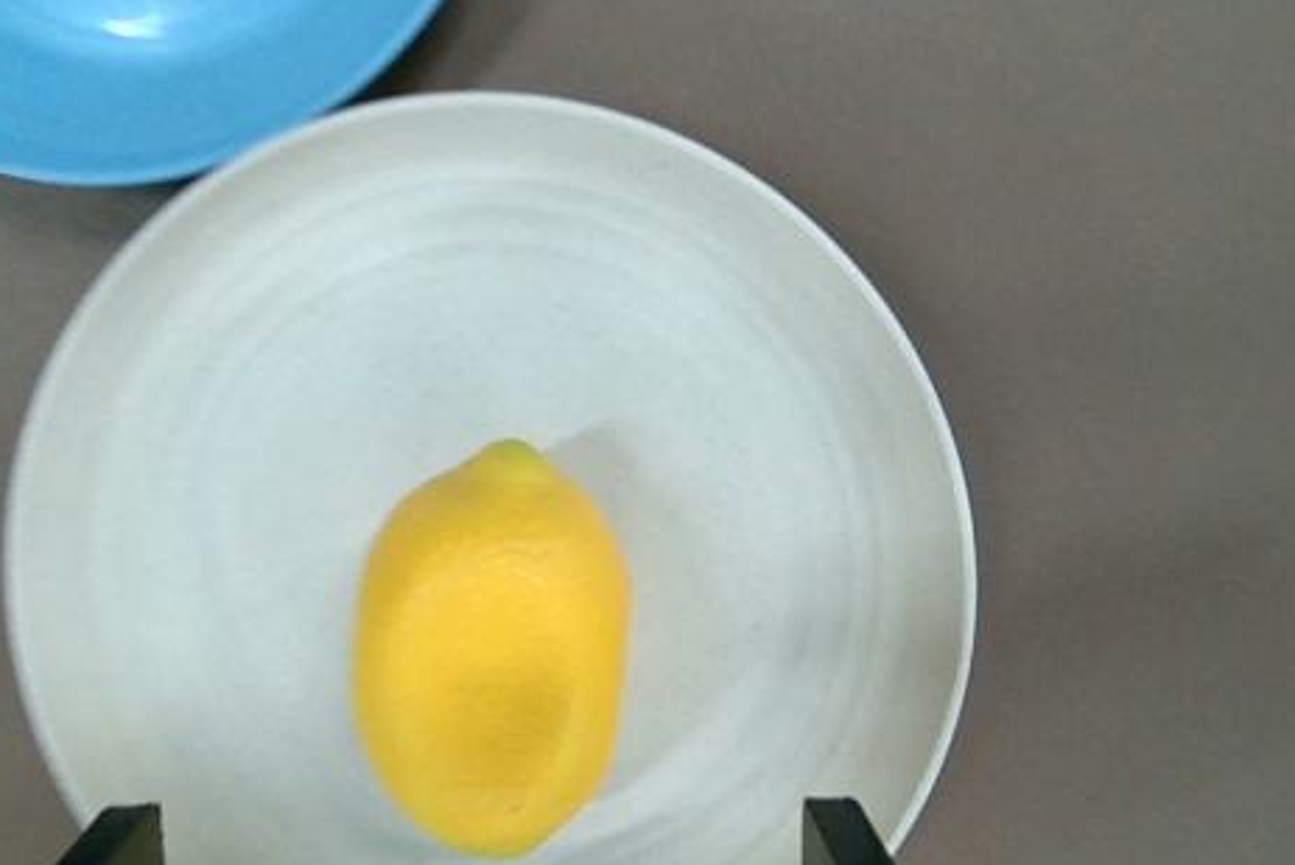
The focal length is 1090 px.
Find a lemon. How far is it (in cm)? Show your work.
Pixel: (496, 580)
Edge pixels: (471, 851), (508, 441)
Span in pixels = sqrt((508 - 471)**2 + (851 - 441)**2) = 412 px
Real span ~ 8.5 cm
Distance from the camera = focal length * real span / span in pixels = 1090 * 8.5 / 412 = 22.5 cm
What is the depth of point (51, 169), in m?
0.242
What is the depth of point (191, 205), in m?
0.236
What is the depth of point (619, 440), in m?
0.265
